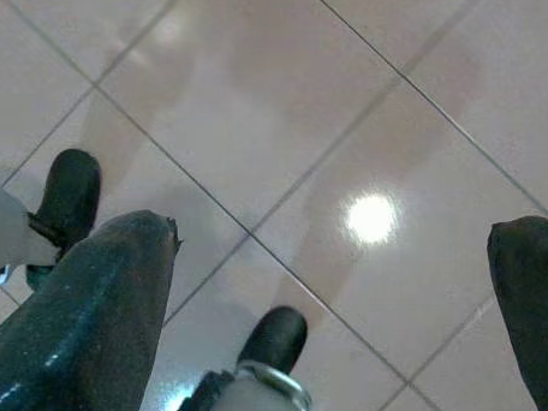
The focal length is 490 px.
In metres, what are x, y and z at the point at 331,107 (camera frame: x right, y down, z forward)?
(0.076, -0.130, 0.654)

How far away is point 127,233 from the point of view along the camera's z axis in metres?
0.082

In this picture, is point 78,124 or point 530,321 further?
point 78,124

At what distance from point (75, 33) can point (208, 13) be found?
0.181m

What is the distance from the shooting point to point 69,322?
0.202 feet

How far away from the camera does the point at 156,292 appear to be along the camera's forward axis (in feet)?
0.288

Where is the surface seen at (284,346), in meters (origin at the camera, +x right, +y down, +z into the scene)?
(0.013, 0.176, 0.605)

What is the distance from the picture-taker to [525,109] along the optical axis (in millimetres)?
640

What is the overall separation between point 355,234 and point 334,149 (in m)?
0.116

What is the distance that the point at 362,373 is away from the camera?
63.4 centimetres

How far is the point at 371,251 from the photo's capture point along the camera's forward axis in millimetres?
642

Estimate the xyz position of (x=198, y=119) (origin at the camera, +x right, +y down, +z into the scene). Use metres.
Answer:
(-0.100, -0.115, 0.664)

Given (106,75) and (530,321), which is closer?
(530,321)

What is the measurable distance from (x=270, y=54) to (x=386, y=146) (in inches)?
7.71

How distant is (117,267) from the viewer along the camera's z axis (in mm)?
71

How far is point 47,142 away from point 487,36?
60.7 cm

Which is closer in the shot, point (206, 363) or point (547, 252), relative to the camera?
point (547, 252)

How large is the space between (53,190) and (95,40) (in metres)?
0.209

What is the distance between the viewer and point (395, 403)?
0.630 m

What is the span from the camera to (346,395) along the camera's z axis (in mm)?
633

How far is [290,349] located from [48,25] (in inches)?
21.01
